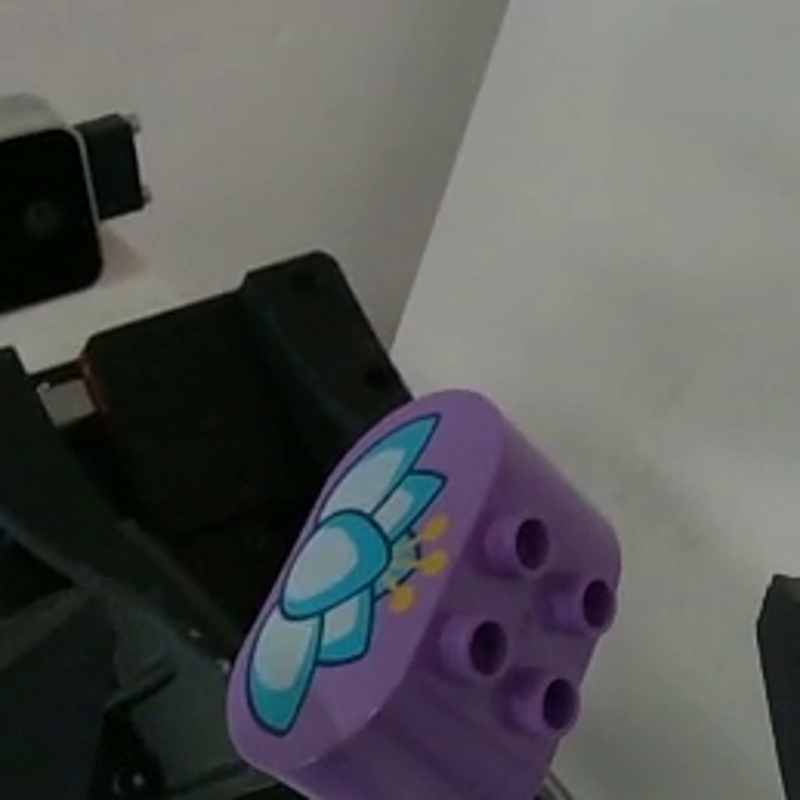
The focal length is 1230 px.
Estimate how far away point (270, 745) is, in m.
0.165
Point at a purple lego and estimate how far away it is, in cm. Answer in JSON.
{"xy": [412, 665], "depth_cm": 15.7}
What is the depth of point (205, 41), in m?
0.695
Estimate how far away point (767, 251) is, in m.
0.442
